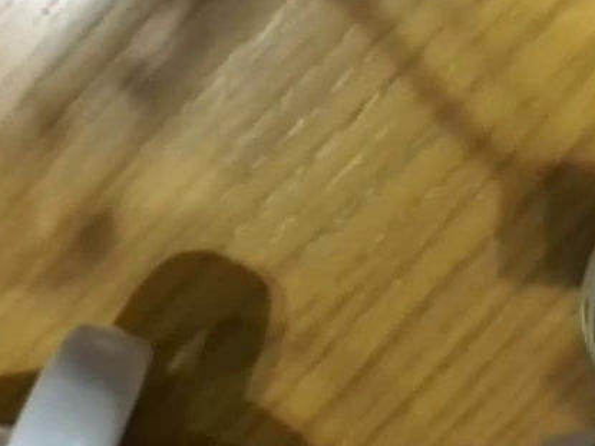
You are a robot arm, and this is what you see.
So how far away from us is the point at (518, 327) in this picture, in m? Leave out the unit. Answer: 0.251
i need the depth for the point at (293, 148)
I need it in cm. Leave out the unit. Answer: 24.1
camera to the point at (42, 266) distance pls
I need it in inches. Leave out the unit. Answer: 10.1
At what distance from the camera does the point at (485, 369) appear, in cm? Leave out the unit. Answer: 25.5
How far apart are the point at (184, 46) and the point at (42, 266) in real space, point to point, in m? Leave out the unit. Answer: 0.062
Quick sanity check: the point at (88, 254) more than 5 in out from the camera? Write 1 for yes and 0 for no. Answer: 1
